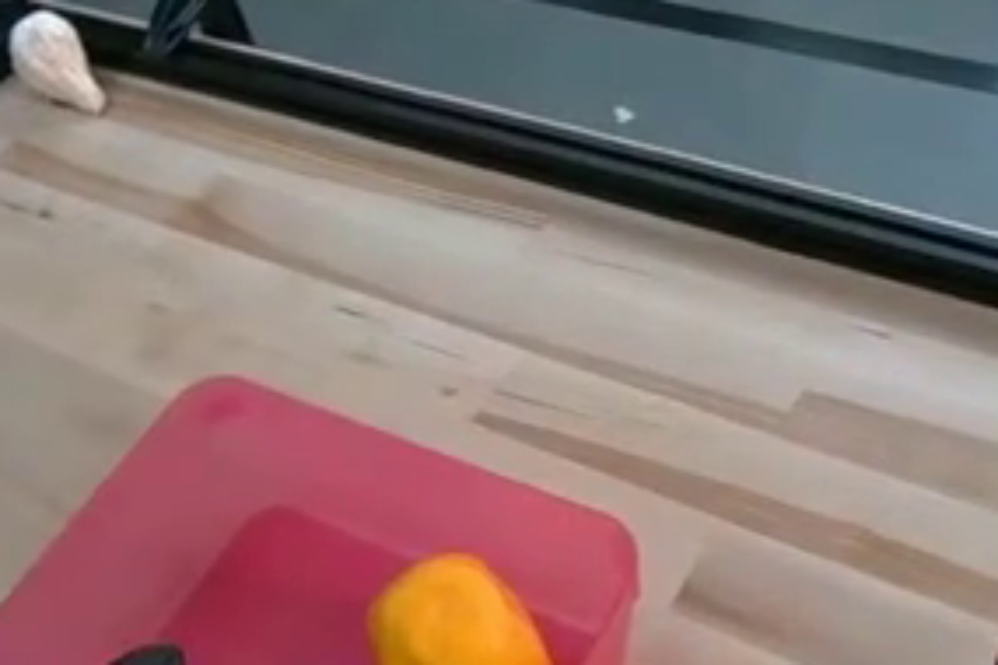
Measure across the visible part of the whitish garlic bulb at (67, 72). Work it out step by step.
Actual span ≈ 6.5 cm
Opposite edges: (18, 23), (102, 107)
Span in the image = √((102 - 18)² + (107 - 23)²) = 119 px
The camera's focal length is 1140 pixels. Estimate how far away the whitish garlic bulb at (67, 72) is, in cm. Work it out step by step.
Distance from the camera = focal length × actual span / span in the image = 1140 × 6.5 / 119 = 62.3 cm
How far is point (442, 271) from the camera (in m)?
0.53
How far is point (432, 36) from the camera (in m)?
2.29
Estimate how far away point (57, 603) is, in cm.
39.0
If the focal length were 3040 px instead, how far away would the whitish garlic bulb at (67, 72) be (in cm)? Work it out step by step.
Distance from the camera = focal length × actual span / span in the image = 3040 × 6.5 / 119 = 166.1 cm
